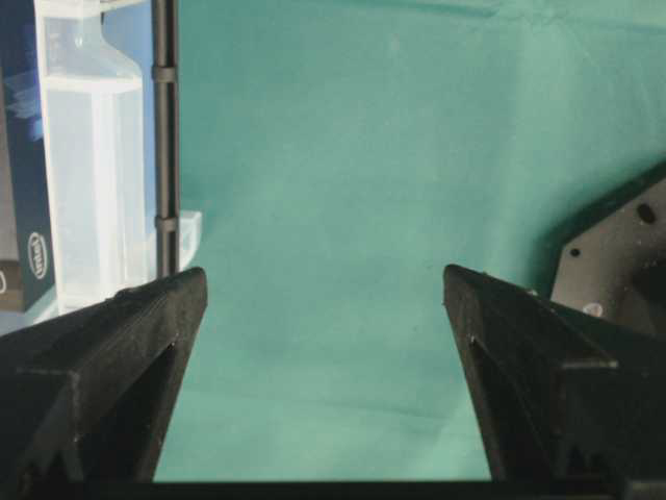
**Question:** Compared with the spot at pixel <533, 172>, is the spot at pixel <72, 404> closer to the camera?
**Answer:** Yes

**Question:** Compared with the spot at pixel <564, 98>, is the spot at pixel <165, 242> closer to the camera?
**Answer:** Yes

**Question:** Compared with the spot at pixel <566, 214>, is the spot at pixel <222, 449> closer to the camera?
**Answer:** No

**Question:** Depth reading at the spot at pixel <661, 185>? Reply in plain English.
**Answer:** The distance between the lens and the spot at pixel <661, 185> is 33.9 cm.

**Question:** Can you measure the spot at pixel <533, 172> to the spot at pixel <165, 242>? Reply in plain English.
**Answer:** Straight-line distance, the spot at pixel <533, 172> to the spot at pixel <165, 242>: 20.1 cm.

